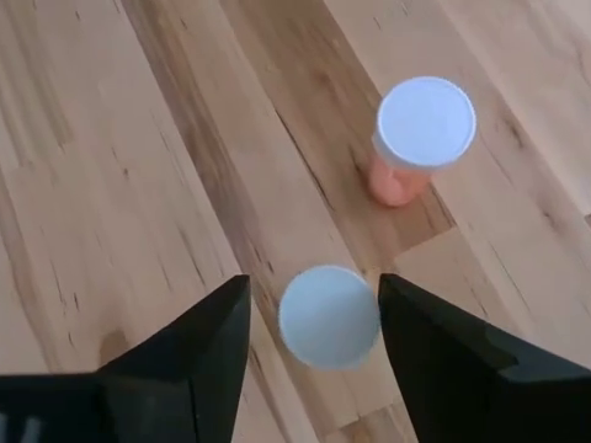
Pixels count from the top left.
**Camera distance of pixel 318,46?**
I'd estimate 0.179m.

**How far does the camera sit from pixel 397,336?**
I'd say 0.091m.

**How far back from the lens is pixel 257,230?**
Maybe 0.167m.

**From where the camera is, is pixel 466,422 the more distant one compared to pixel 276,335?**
nope

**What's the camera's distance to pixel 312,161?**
It's roughly 0.170m from the lens.

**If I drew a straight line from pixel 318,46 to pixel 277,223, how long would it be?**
That's roughly 0.083m.

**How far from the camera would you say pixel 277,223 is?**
Around 0.167m.

